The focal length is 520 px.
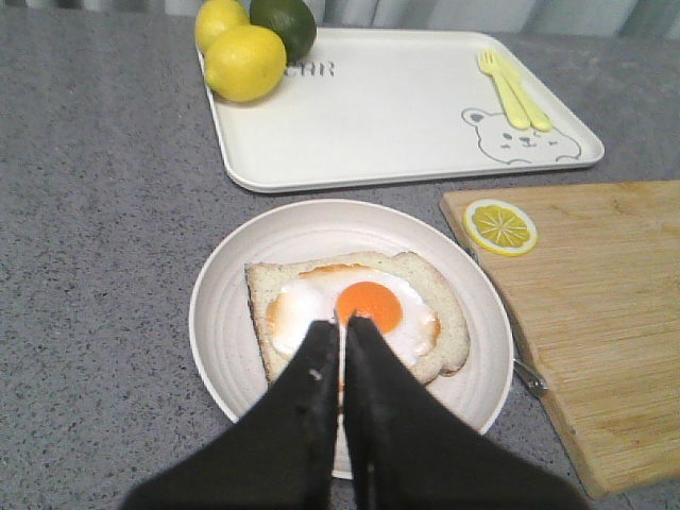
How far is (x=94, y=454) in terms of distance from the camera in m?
0.267

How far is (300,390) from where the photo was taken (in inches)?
3.19

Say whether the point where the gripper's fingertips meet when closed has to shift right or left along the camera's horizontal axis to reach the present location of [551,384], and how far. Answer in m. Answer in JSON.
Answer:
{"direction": "right", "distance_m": 0.133}

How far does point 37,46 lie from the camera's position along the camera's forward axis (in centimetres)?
49.9

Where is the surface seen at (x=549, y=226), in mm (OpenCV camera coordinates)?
(175, -6, 441)

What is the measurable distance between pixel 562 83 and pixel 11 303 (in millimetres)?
623

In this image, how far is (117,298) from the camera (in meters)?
0.331

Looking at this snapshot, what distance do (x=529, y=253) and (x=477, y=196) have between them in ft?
0.213

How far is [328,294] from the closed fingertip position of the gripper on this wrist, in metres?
0.213

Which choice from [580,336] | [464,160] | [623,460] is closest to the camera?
[623,460]

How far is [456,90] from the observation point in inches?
23.03

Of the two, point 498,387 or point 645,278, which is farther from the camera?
point 645,278

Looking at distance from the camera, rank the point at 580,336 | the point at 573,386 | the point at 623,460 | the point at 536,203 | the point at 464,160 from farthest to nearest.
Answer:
the point at 464,160, the point at 536,203, the point at 580,336, the point at 573,386, the point at 623,460

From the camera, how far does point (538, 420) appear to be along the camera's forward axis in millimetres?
326

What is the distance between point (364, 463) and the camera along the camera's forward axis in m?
0.078

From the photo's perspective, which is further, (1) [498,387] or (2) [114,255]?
(2) [114,255]

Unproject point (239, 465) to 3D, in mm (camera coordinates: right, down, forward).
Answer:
(-11, 26, 60)

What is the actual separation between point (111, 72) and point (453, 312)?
0.379 meters

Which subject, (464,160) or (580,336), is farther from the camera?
(464,160)

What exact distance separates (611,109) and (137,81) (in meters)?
0.529

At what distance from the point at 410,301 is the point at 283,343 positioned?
0.292 feet

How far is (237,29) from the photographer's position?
467mm

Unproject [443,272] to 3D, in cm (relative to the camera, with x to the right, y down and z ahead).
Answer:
(7.3, 2.8, 37.4)

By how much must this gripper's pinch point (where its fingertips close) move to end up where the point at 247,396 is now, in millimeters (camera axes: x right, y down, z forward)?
(-52, 59, 179)

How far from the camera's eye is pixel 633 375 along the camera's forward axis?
352 mm

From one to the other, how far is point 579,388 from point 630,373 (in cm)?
4.5

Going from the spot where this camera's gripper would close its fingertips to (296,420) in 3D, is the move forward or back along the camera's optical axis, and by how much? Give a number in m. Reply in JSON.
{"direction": "back", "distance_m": 0.044}
